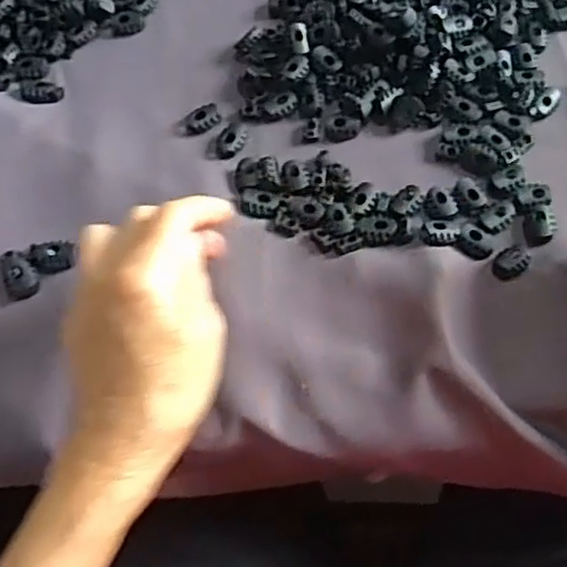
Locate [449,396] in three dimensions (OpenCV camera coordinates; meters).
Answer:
(0.087, 0.057, 0.379)

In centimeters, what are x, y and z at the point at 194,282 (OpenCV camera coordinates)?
(-3.9, -0.2, 34.8)

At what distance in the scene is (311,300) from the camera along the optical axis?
0.409m

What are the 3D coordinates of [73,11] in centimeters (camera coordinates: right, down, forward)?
(-14.4, -18.9, 49.4)

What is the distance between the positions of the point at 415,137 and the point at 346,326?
0.134 meters

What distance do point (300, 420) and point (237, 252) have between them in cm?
10.0

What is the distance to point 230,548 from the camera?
0.455 m

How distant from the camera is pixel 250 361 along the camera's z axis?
40.0cm

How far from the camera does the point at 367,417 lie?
0.386 m

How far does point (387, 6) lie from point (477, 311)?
220 millimetres

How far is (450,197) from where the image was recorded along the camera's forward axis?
16.50 inches

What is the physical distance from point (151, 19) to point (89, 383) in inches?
11.27

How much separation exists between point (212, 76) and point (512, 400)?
0.281m

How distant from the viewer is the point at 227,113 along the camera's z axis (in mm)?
466

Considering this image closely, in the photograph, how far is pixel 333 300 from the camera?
40.7 centimetres

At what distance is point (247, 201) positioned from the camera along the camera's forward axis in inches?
16.99

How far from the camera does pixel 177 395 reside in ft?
1.073
